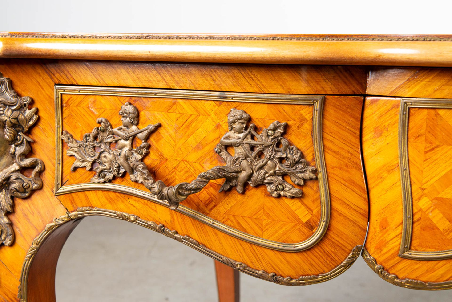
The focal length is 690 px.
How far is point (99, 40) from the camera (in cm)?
76.2
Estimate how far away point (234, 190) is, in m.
0.781
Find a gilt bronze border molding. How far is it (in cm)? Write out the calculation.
Position in the image: (206, 96)
Edges: (57, 123), (326, 180)
Size in pixels = √((326 − 57)² + (180 − 123)²) = 275 px
Physical size ≈ 31.0 cm
Distance = focal length × physical size ÷ size in pixels = 690 × 31.0 ÷ 275 = 77.8 cm
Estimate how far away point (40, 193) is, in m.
0.858
